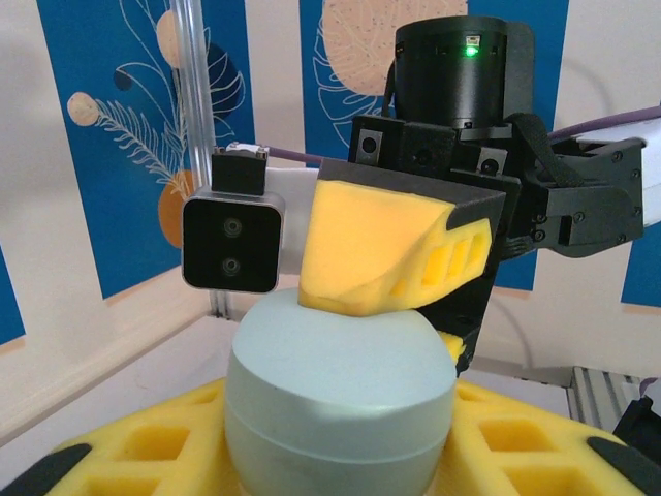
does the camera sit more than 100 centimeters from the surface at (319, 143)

nope

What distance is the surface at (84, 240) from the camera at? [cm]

64.5

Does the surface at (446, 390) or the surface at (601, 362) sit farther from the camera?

surface at (601, 362)

